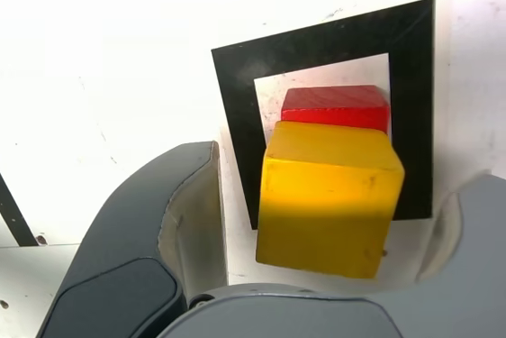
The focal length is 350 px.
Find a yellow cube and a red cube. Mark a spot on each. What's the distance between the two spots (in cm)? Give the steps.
Yellow cube: at (348, 218), depth ≈ 10.7 cm
Red cube: at (347, 105), depth ≈ 13.6 cm
Difference across the image ≈ 4.2 cm
Depth difference = 13.6 - 10.7 = 2.9 cm
Distance = sqrt(difference across the image^2 + depth difference^2) = sqrt(4.2^2 + 2.9^2) = 5.1 cm
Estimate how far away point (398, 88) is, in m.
0.161
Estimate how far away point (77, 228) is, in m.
0.251
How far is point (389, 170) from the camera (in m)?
0.101
